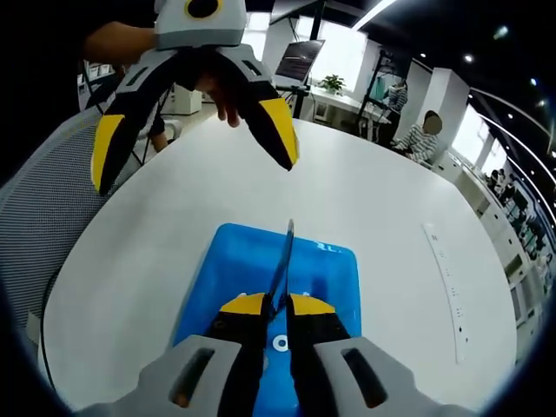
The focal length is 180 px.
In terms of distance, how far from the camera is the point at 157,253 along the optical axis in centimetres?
16.8

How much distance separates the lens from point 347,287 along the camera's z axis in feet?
0.457

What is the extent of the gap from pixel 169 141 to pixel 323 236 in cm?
90.5

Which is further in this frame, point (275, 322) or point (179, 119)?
point (179, 119)

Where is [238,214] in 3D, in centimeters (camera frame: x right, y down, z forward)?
(-5.3, 0.2, 23.4)

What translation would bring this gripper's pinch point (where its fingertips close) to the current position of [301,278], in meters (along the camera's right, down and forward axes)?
(0.018, 0.006, 0.054)

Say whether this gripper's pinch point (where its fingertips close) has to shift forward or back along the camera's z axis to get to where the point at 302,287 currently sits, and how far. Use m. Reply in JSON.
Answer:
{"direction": "forward", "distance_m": 0.048}

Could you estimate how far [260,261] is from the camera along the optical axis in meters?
0.173

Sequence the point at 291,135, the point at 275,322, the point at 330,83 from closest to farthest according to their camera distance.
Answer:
the point at 291,135 < the point at 275,322 < the point at 330,83

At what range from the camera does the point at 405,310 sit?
16.6 cm

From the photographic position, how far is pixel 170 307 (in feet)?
0.434

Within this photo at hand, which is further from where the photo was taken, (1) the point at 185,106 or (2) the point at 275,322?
(1) the point at 185,106

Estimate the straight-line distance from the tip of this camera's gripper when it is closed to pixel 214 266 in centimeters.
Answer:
5.9

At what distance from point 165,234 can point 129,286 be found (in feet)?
0.257

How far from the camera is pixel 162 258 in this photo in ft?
0.544

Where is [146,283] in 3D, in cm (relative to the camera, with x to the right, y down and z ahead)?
(-13.5, 7.2, 14.0)

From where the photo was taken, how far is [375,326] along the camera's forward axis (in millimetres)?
151

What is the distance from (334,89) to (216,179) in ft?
9.646

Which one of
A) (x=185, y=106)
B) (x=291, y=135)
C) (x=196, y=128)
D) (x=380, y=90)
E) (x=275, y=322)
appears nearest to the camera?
(x=291, y=135)

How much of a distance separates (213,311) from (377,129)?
240.2 cm

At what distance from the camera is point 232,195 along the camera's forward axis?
25.9 centimetres

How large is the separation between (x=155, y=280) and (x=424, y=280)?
354 millimetres

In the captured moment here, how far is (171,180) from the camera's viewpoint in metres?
0.257

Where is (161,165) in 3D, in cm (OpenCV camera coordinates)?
(-21.9, -8.7, 28.1)

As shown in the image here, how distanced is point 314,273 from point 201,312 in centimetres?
11.4

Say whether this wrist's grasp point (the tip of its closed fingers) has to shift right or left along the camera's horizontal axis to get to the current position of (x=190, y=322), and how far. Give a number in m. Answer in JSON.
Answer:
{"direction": "left", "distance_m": 0.063}

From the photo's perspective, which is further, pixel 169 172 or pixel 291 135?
pixel 169 172
